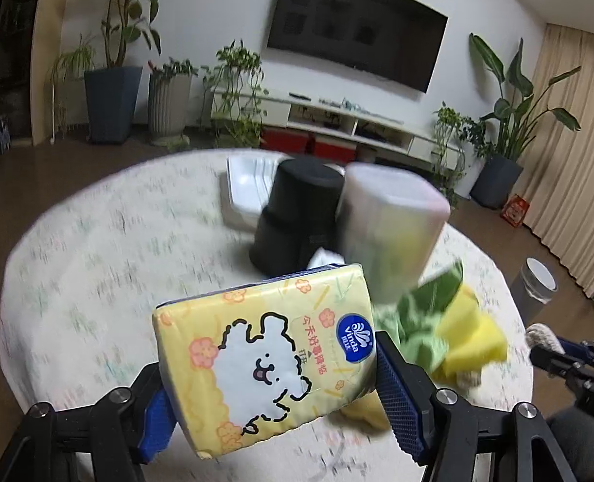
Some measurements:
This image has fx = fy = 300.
* **sensor-to-point at (477, 134) distance (m):** 2.15
* **farthest of the point at (105, 374) and the point at (105, 307):** point at (105, 307)
* **the point at (303, 6) compared to the point at (456, 122), nearer:** point at (303, 6)
